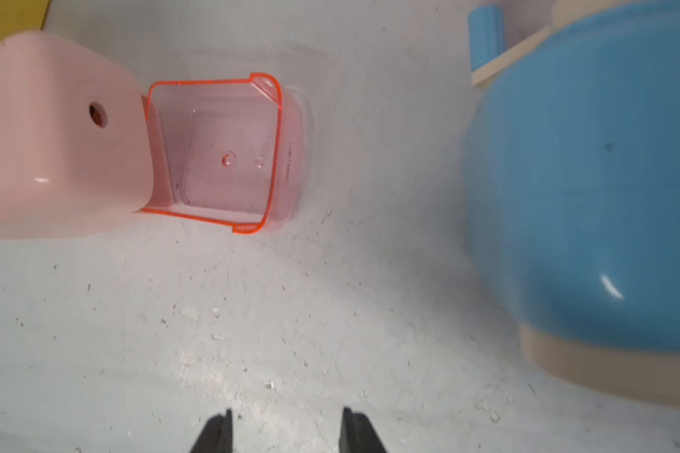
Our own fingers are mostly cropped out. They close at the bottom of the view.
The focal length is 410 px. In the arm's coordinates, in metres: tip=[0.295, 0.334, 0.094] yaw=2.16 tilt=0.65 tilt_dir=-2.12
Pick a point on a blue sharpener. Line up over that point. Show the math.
Blue sharpener: pixel (657, 191)
Going straight down, the gripper lands at: (344, 360)
Error right in the picture ≈ 0.070 m
Error up in the picture ≈ 0.051 m
Picture right, in the arm's axes = (cos(yaw), sin(yaw)) = (cos(2.16), sin(2.16)) = (-0.556, 0.831)
Picture up, in the arm's axes = (-sin(yaw), cos(yaw)) = (-0.831, -0.556)
Move = error right × picture right + error up × picture up = 0.070 × (-0.556, 0.831) + 0.051 × (-0.831, -0.556) = (-0.081, 0.030) m
New position = tip + move = (0.295, 0.334) + (-0.081, 0.030) = (0.214, 0.364) m
Distance to move = √((-0.081)² + 0.030²) = 0.086 m
Lined up to begin with (within 0.02 m)? 0.086 ≥ 0.02, so no
